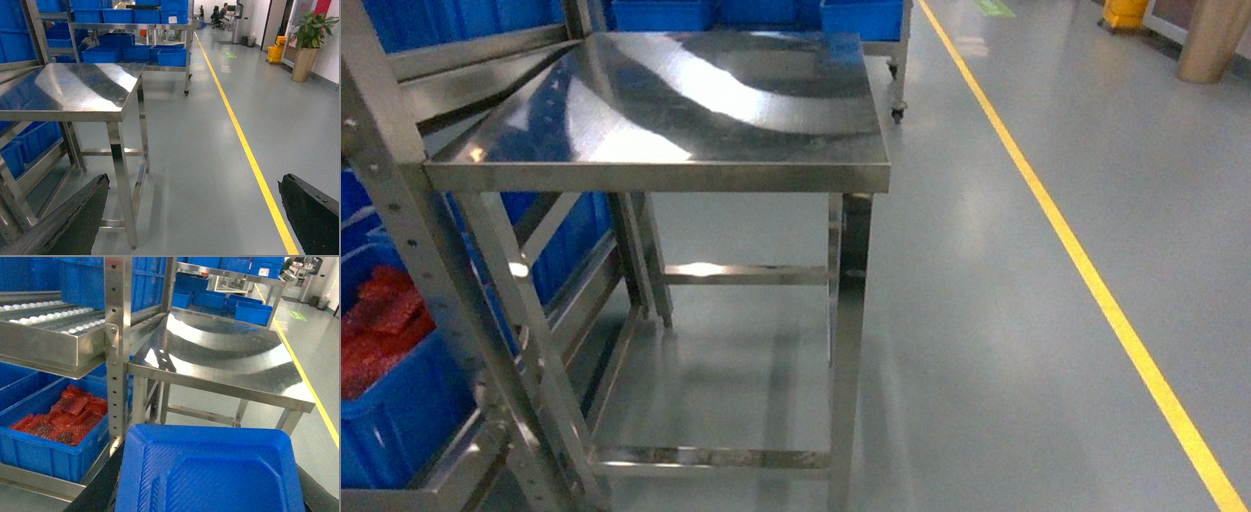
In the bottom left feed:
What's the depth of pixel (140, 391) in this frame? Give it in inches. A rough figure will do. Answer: 30 in
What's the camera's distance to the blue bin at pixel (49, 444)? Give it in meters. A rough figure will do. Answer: 0.76 m
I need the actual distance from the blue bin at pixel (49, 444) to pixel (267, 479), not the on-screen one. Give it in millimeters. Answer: 821 mm
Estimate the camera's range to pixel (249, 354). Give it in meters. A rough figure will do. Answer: 0.89 m
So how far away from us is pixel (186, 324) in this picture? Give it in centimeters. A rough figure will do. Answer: 109 cm
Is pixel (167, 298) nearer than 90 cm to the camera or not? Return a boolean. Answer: False
